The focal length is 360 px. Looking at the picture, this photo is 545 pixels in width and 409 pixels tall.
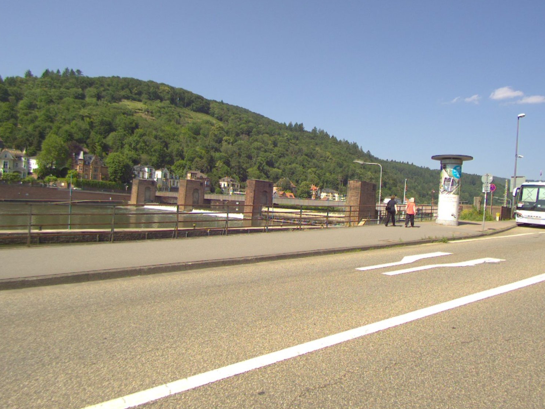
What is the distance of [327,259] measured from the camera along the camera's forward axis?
9520mm

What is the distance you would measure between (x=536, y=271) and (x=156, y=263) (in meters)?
8.42

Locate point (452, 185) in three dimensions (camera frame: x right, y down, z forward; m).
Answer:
(11.45, -1.18, 23.53)

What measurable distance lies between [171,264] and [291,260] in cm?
306

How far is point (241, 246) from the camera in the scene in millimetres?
10160

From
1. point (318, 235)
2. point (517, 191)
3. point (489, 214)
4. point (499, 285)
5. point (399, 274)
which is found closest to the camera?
point (499, 285)

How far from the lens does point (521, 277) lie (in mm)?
7654

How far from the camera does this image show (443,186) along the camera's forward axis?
77.7ft

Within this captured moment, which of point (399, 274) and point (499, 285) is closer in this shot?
point (499, 285)

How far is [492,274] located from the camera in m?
8.01

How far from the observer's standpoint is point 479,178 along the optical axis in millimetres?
21282

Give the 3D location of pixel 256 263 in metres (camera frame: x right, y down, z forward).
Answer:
(-0.40, 1.36, 8.78)

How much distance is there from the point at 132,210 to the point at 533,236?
59.4 ft

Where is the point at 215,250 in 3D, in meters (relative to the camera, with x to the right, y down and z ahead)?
(-1.48, 1.15, 9.32)

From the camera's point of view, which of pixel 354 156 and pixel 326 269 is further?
pixel 354 156

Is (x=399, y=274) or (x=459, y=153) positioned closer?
(x=399, y=274)

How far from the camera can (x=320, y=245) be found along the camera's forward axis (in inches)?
439

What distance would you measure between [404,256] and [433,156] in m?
16.9

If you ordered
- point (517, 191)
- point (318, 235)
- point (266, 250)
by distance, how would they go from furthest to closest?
point (517, 191) > point (318, 235) > point (266, 250)

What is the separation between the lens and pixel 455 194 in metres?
23.6

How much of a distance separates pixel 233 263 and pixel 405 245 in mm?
7112

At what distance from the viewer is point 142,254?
8.26m

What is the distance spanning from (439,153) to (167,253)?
2045 cm
